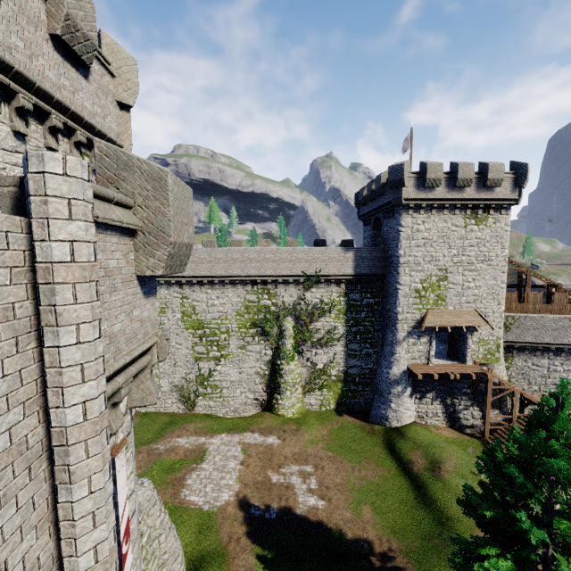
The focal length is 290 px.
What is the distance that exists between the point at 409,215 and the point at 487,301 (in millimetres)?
10349

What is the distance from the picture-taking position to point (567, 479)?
26.7 feet

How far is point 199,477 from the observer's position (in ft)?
64.5

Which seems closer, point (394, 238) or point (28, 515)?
point (28, 515)

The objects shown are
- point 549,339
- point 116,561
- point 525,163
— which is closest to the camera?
point 116,561

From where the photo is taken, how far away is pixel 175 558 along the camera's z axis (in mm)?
13094

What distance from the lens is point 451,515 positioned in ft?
55.5

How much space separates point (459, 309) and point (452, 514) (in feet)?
49.6

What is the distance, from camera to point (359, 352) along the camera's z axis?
92.8 feet

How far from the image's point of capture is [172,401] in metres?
28.1

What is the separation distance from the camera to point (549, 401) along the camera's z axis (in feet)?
29.1

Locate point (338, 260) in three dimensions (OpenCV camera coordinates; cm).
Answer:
(499, -239, 2683)

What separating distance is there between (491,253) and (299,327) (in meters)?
18.1

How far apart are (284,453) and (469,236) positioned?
2372 centimetres

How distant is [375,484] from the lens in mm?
20109

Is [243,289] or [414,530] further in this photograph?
[243,289]

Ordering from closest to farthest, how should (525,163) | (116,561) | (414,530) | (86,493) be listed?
(86,493) < (116,561) < (414,530) < (525,163)

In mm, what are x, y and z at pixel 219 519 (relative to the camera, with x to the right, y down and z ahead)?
(-3878, 13663, 16656)

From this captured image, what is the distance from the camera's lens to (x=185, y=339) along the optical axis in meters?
27.5

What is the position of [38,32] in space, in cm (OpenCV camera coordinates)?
(-621, -637, 719)

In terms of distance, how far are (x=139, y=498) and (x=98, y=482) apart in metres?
11.2

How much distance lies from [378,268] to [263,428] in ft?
58.7

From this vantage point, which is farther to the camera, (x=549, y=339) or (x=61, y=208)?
(x=549, y=339)
